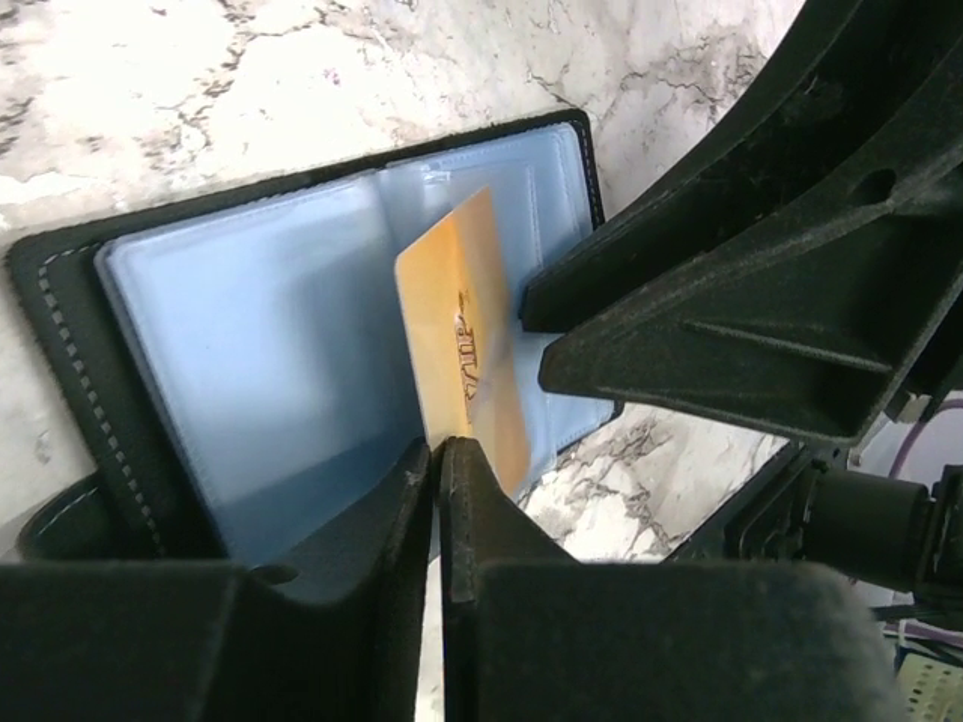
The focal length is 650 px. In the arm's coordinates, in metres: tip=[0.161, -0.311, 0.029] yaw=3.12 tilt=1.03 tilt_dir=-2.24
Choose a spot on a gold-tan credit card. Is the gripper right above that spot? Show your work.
Gold-tan credit card: at (467, 339)
Spot straight below the gripper: (378, 435)
Gap right in the image: about 0.011 m
Gap up in the image: about 0.024 m
Image right, in the arm's axes = (cos(yaw), sin(yaw)) = (cos(3.12), sin(3.12)) = (-1.000, 0.022)
Image up, in the arm's axes = (-sin(yaw), cos(yaw)) = (-0.022, -1.000)
Move = gap right * image right + gap up * image up = 0.011 * (-1.000, 0.022) + 0.024 * (-0.022, -1.000) = (-0.012, -0.024) m
New position = tip + move = (0.161, -0.311) + (-0.012, -0.024) = (0.149, -0.335) m
Distance to move = sqrt((-0.012)^2 + (-0.024)^2) = 0.027 m
Lined up (within 0.02 m)? 0.027 >= 0.02, so no
